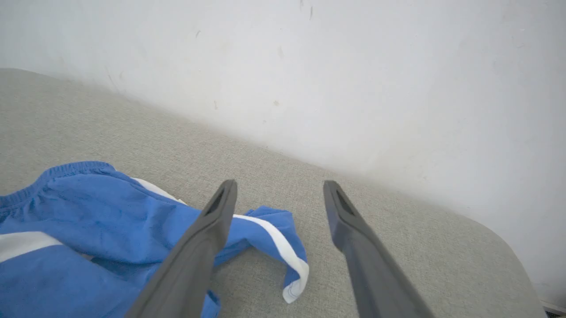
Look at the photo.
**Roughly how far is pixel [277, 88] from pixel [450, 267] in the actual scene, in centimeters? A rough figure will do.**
35 centimeters

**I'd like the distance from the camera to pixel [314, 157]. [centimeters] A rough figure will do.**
44 centimeters

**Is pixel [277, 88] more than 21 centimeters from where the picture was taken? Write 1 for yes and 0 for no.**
1

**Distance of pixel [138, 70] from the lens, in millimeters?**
440 millimeters

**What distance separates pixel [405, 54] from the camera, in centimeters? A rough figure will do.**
28 centimeters

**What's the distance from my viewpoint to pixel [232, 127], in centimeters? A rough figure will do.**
46 centimeters

